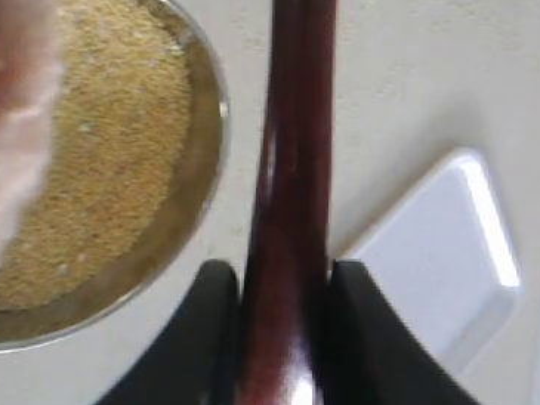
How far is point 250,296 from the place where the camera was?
10.8 centimetres

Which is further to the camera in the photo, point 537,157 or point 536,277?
point 536,277

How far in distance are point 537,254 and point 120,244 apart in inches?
16.62

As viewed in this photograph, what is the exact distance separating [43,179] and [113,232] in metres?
0.036

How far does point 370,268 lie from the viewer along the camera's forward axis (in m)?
0.480

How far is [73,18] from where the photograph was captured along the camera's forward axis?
0.256m

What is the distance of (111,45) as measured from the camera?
0.269 meters

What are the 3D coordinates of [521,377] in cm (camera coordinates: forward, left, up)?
(68.0, -22.7, -15.7)

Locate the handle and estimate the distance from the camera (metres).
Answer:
(304, 19), 0.096 metres

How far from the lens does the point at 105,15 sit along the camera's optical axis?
26.1 cm

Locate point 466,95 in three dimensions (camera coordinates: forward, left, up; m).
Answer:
(0.474, -0.130, 0.070)

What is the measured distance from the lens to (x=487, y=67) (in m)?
0.476

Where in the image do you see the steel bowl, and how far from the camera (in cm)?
(218, 130), 28.9 cm

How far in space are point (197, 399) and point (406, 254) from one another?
43.1 centimetres

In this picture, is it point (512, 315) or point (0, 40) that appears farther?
point (512, 315)

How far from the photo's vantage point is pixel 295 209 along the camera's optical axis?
105mm

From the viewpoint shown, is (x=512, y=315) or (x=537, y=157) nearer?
(x=537, y=157)

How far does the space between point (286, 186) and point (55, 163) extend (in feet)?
0.654

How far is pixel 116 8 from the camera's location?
261 millimetres
